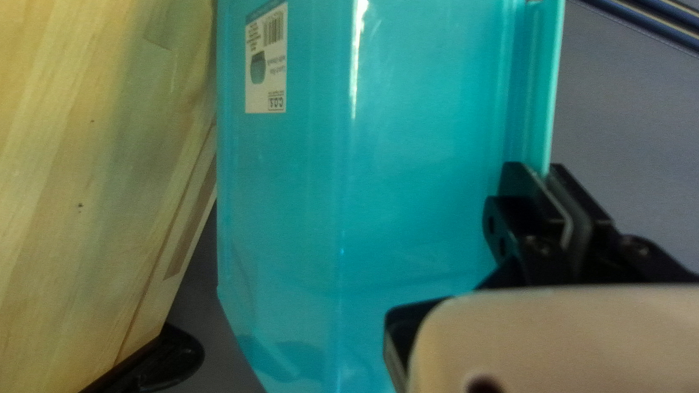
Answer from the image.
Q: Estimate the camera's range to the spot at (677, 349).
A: About 7.2 centimetres
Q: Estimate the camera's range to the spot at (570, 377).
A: About 7.0 centimetres
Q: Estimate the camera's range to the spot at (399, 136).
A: About 13.9 centimetres
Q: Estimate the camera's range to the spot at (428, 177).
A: About 14.4 centimetres
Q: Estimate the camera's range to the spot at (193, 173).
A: About 35.4 centimetres
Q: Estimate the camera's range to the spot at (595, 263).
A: About 12.3 centimetres
